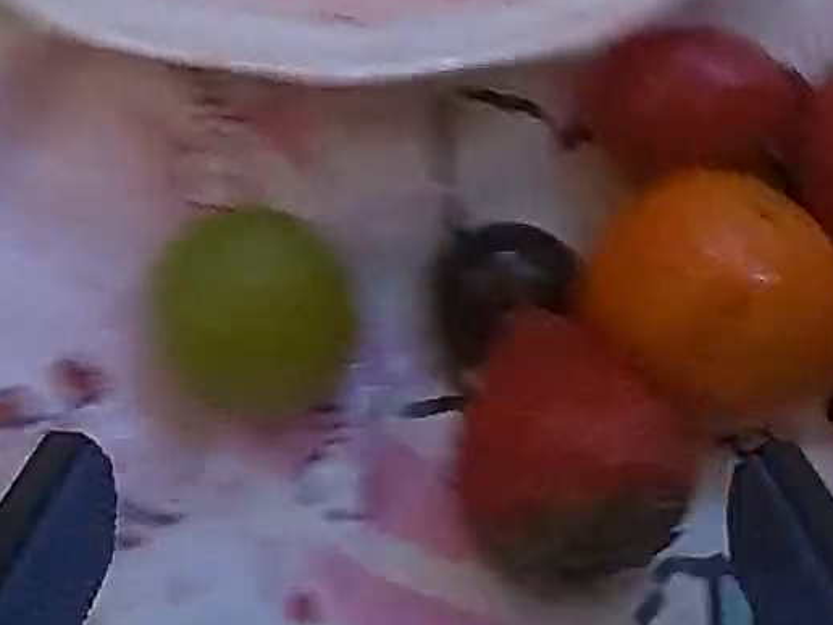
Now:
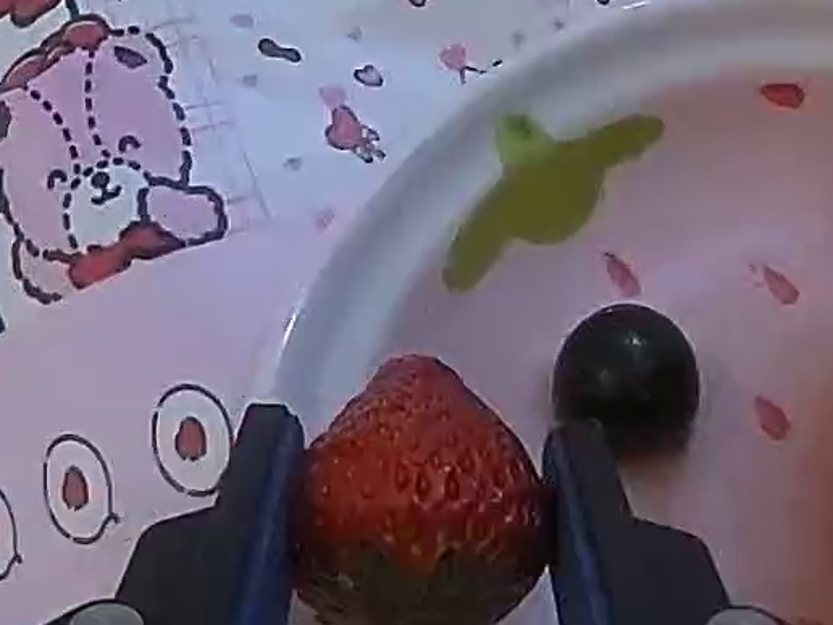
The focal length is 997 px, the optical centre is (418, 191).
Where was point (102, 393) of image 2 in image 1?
out of view
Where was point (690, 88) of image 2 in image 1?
out of view
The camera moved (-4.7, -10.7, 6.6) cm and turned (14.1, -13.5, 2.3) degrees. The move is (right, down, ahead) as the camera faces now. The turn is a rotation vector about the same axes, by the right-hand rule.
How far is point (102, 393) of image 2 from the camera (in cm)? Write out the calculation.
Same point in image 1: out of view, so can't triangulate
Depth ≈ 16.3 cm
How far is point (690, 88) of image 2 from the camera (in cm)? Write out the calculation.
Same point in image 1: out of view, so can't triangulate
Depth ≈ 18.5 cm
